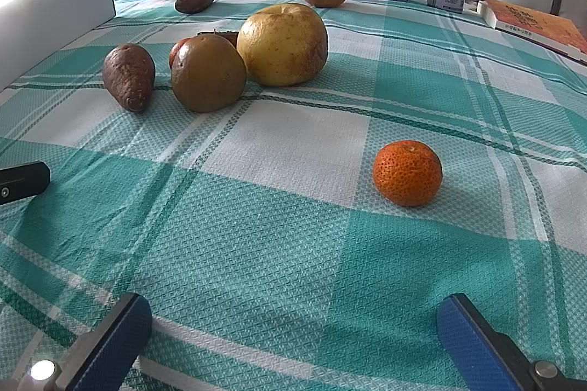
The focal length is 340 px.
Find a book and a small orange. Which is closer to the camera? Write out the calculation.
Book: pixel (554, 32), depth ≈ 38.3 cm
Small orange: pixel (408, 171), depth ≈ 13.3 cm
Compare the depths: 13.3 < 38.3
Answer: small orange
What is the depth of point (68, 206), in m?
0.14
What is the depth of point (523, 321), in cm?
10.1
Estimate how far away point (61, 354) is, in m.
0.09
